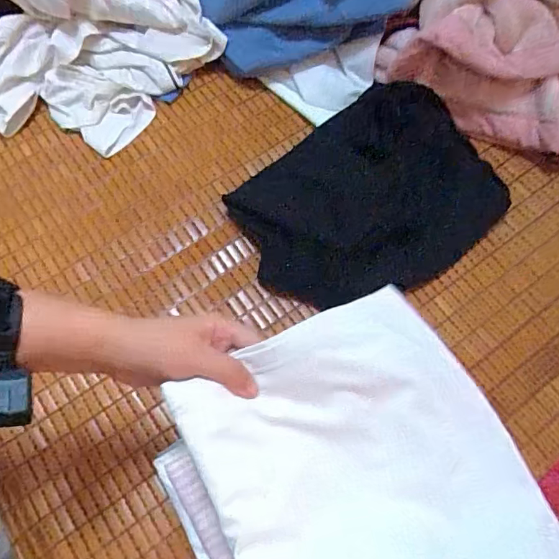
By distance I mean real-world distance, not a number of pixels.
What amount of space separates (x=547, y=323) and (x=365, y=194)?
295 millimetres

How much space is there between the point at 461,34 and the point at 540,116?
16.3cm

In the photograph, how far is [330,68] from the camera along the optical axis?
29.55 inches

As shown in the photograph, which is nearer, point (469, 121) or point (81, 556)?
point (81, 556)

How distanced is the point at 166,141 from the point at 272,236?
9.08 inches

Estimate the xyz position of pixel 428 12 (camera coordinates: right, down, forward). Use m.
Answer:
(0.209, -0.374, 0.685)

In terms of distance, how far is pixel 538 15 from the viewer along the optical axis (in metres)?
0.68

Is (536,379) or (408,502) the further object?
(536,379)

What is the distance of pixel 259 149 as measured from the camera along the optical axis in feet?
2.44

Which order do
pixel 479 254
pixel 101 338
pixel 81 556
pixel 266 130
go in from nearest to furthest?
pixel 101 338, pixel 81 556, pixel 479 254, pixel 266 130

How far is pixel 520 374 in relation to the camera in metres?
0.62

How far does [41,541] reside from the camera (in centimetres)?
53.4

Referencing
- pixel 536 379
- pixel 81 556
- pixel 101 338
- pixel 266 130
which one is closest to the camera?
pixel 101 338

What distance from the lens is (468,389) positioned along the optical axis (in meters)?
0.38

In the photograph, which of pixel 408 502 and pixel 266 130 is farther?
pixel 266 130

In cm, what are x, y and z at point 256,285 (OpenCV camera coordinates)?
(-3.1, 0.8, 65.8)

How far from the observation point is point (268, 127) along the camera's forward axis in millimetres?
762

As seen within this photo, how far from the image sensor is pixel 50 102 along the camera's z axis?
2.415 ft

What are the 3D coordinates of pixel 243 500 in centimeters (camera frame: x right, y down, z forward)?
(-2.4, 15.0, 33.1)

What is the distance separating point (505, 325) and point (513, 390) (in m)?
0.09

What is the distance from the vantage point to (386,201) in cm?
66.1

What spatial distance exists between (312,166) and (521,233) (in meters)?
0.31

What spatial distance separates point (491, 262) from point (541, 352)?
134 mm
